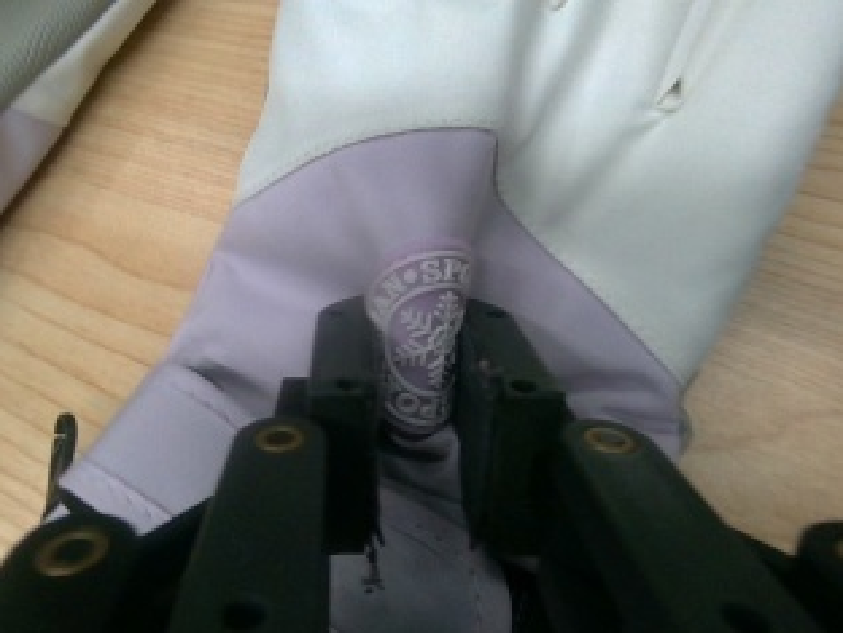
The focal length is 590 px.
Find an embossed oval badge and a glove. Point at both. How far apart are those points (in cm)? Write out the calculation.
Embossed oval badge: pixel (418, 294), depth: about 9.0 cm
Glove: pixel (531, 154), depth: about 9.5 cm
Difference across the image: about 3.0 cm
Depth difference = 9.5 - 9.0 = 0.5 cm
Distance = sqrt(difference across the image^2 + depth difference^2) = sqrt(3.0^2 + 0.5^2) = 3.0 cm
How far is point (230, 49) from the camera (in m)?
0.167
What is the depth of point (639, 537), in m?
0.054
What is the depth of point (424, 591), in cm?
8.0
